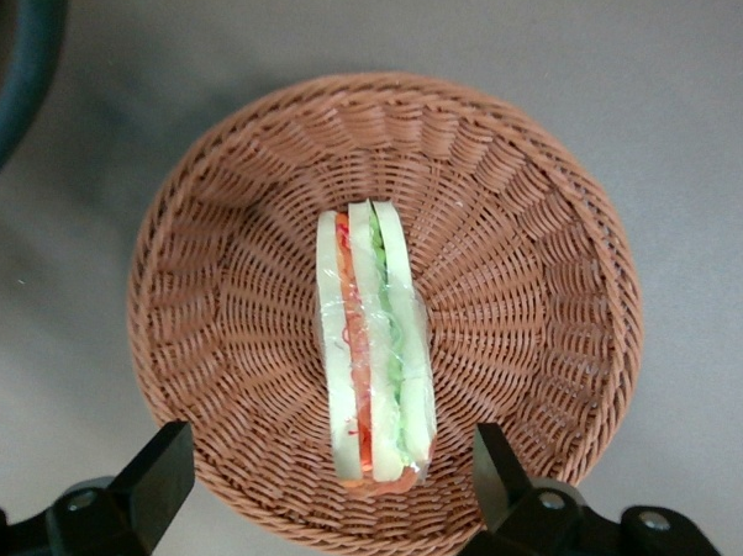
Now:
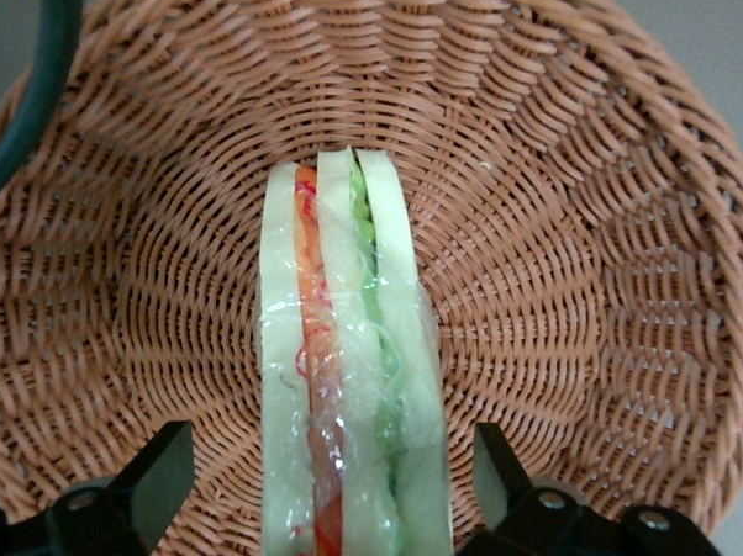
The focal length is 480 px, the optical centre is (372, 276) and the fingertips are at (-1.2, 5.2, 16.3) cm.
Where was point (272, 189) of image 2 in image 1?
[320, 230]
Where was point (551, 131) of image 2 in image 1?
[499, 181]
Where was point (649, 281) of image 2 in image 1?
[569, 277]
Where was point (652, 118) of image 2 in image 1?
[552, 181]
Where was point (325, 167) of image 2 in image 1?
[353, 214]
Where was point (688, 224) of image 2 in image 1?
[582, 242]
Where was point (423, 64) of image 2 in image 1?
[414, 143]
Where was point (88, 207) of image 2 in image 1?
[203, 243]
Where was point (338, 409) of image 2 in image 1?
[367, 359]
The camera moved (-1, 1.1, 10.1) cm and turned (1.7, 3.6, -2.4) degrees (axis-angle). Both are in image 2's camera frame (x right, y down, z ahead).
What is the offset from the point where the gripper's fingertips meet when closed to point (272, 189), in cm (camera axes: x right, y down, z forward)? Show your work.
Same point in image 1: (320, 230)
Lens distortion: small
Without the rotation = (320, 230) rotated by (-1.7, -3.6, 2.4) degrees = (291, 241)
Shift in y = 241 - 189 = 52 px
Pixels from centre = 241 - 276 = -35 px
Depth = (focal length × move down - pixels from centre × move ahead) / shift = (480 × 1.1 - (-35) × 10.1) / 52 = (528 - (-353.5)) / 52 = 881.5 / 52 = 17.0 cm
Right of the camera = (x - centre x) × depth / focal length = (272 - 372) × 17.0 / 480 = -3.5 cm
Down from the camera = (y - centre y) × depth / focal length = (189 - 276) × 17.0 / 480 = -3.1 cm
Offset = (right, down, depth) - fingertips = (-3.5, -3.1, 17.0) - (-1.2, 5.2, 16.3) = (-2.3, -8.3, 0.7) cm
Between the fingers? no
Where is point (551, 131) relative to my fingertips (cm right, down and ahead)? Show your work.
Same point in image 1: (499, 181)
Lens distortion: small
Without the rotation = (499, 181) rotated by (-1.7, -3.6, 2.4) degrees = (470, 202)
Shift in x = 470 - 551 = -81 px
Pixels from centre = 470 - 372 = 98 px
Depth = (focal length × move right - pixels from centre × move ahead) / shift = (480 × (-1) - 98 × 10.1) / (-81) = (-480 - 989.8) / (-81) = -1469.8 / (-81) = 18.1 cm
Right of the camera = (x - centre x) × depth / focal length = (551 - 372) × 18.1 / 480 = 6.7 cm
Down from the camera = (y - centre y) × depth / focal length = (131 - 276) × 18.1 / 480 = -5.5 cm
Offset = (right, down, depth) - fingertips = (6.7, -5.5, 18.1) - (-1.2, 5.2, 16.3) = (7.9, -10.7, 1.8) cm
Between the fingers? no
